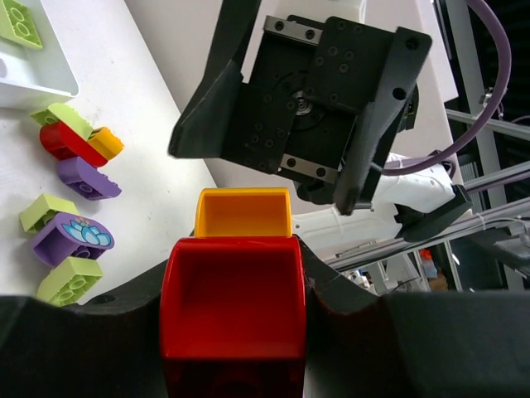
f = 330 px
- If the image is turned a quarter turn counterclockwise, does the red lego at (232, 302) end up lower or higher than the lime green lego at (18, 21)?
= higher
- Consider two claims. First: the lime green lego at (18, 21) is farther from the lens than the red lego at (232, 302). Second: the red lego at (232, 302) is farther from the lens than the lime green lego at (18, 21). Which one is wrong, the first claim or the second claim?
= the second claim
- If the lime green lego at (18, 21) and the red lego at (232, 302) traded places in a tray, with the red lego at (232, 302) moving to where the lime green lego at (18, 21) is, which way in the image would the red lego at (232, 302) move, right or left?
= left
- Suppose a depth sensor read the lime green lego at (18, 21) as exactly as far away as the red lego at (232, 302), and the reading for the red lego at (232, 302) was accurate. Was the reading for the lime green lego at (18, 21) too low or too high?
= too low
